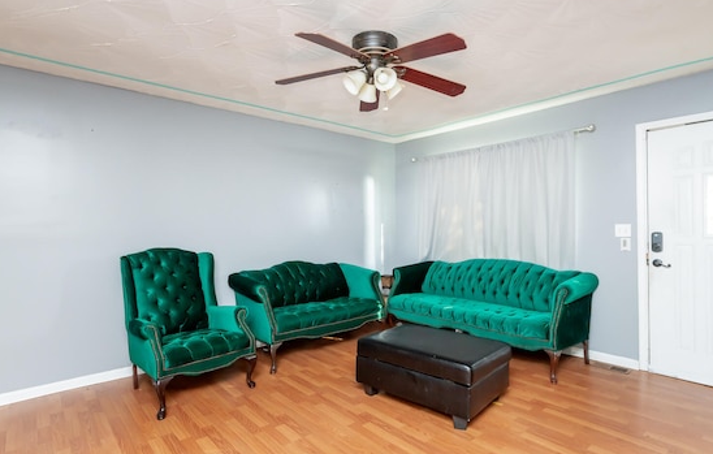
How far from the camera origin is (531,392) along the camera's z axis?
10.0 ft

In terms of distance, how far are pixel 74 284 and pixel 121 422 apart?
1.28m

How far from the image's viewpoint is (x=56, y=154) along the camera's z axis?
331cm

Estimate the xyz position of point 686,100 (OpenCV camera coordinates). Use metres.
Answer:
(2.73, -1.04, 3.21)

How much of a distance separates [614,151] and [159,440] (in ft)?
14.1

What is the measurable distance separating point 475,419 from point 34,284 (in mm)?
3454

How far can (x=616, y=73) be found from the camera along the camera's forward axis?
3.21 m

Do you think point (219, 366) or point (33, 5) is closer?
point (33, 5)

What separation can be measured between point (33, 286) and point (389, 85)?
311 centimetres

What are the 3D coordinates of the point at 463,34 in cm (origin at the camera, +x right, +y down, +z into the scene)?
(70, -125, 257)

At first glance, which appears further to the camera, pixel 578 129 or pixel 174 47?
pixel 578 129

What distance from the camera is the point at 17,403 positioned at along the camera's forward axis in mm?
3076

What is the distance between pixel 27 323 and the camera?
3.17 m

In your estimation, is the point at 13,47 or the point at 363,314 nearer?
the point at 13,47

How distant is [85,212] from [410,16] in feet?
9.87

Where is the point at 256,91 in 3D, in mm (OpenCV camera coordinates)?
(-904, -1236, 3701)

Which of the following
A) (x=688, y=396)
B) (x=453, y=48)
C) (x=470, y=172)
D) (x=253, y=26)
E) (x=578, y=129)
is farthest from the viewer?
(x=470, y=172)

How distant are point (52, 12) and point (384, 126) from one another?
135 inches

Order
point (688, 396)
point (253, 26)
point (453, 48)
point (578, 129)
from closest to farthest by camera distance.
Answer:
point (453, 48) < point (253, 26) < point (688, 396) < point (578, 129)

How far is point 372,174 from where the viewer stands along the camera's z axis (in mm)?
5619

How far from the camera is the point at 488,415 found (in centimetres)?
269

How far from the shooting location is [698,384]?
3147 mm

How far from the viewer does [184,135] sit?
13.0ft
